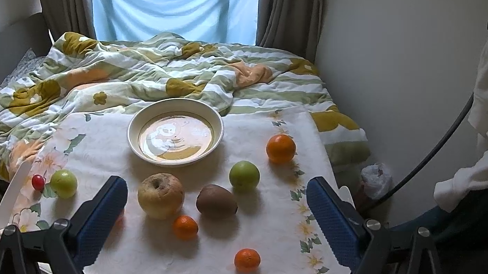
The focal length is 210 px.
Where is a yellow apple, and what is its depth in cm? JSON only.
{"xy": [160, 195], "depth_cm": 27.8}
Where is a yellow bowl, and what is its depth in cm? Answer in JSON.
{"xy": [175, 106], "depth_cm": 50.5}
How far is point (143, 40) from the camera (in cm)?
157.9
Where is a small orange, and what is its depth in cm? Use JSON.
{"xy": [185, 227], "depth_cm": 27.0}
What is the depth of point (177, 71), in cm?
108.7
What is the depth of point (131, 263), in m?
0.243
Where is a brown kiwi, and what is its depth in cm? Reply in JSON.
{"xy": [216, 201], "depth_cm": 30.1}
